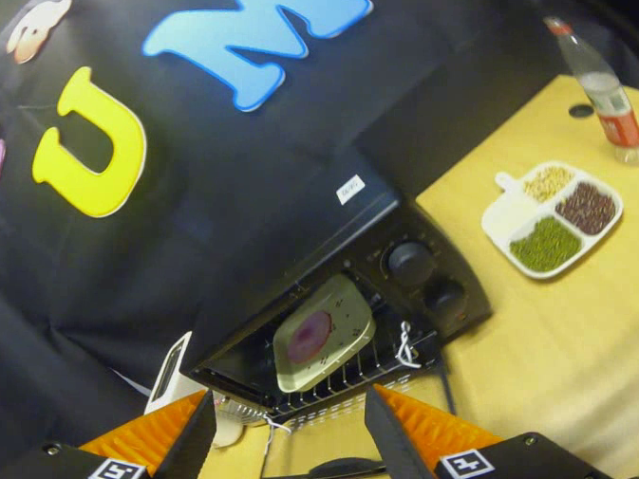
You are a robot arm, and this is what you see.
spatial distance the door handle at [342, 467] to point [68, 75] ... 36 in
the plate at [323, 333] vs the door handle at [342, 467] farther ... The plate
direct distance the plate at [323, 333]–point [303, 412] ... 5 in
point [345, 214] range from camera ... 11 in
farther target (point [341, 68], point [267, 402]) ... Point [341, 68]
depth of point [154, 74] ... 18 in
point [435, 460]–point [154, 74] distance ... 27 in
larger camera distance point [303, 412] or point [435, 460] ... Point [303, 412]
